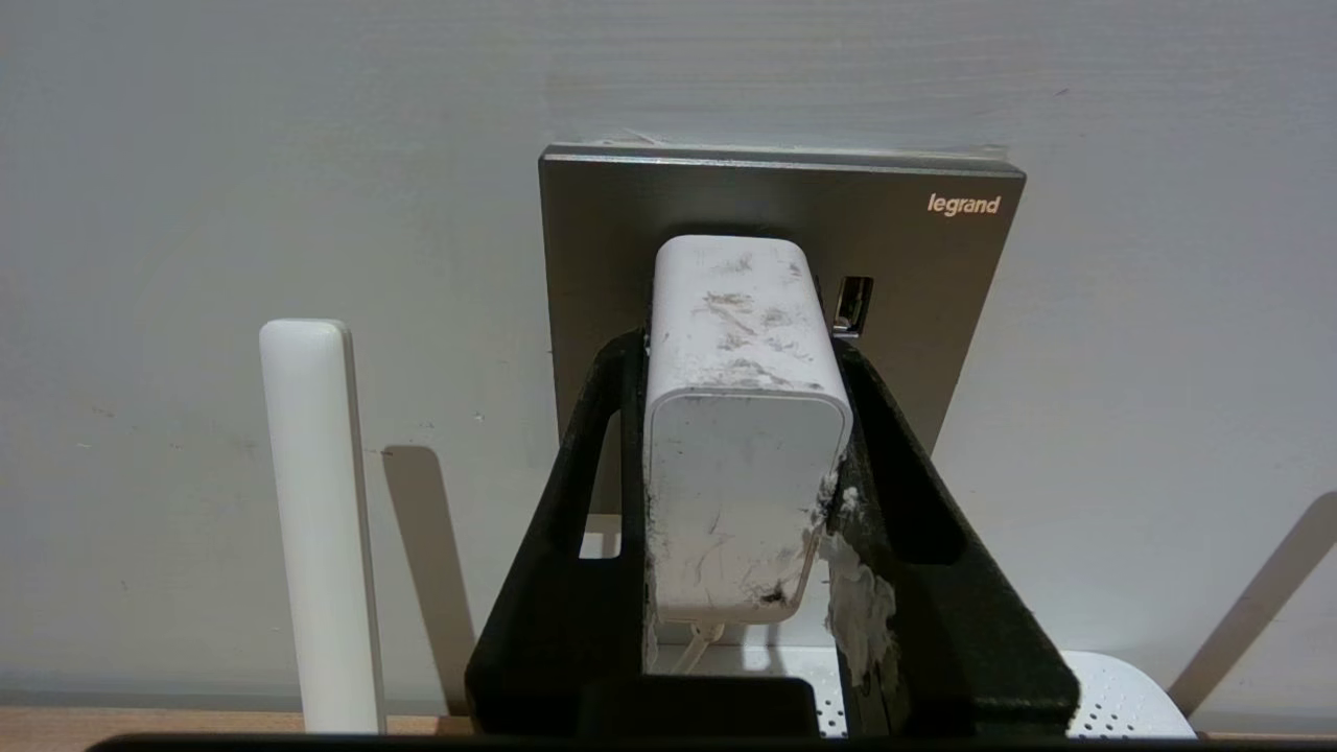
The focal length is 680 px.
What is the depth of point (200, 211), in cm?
13.4
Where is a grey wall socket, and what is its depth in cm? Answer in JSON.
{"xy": [919, 303], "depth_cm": 13.8}
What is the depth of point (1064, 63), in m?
0.120
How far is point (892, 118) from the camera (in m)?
0.125
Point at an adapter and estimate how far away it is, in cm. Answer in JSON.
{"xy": [745, 417], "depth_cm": 9.5}
